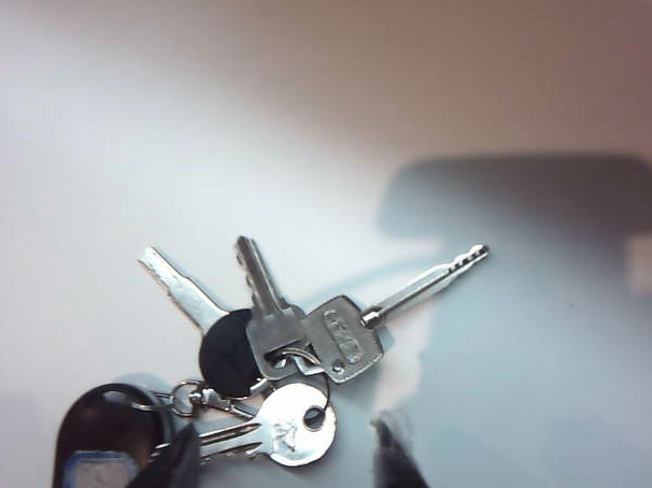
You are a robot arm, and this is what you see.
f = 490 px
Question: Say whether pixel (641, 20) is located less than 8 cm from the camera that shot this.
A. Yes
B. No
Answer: B. No

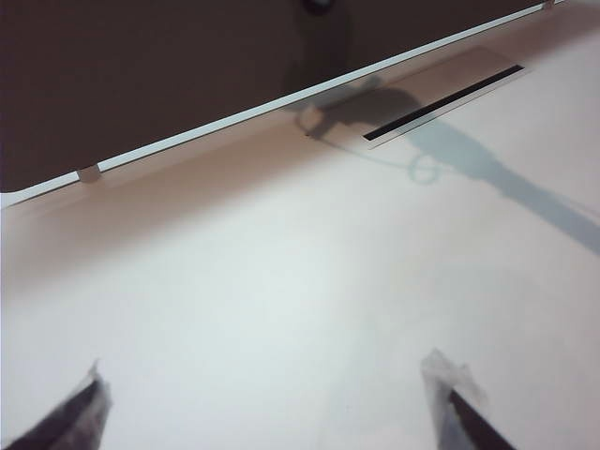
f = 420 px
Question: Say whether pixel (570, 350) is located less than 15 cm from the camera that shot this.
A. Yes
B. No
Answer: B. No

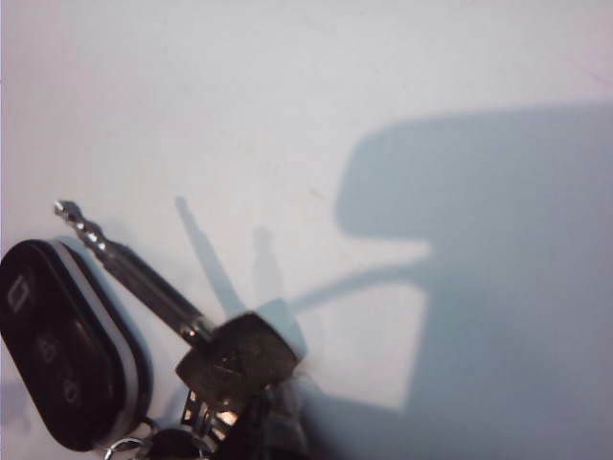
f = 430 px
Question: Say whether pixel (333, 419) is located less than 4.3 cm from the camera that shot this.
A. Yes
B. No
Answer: B. No

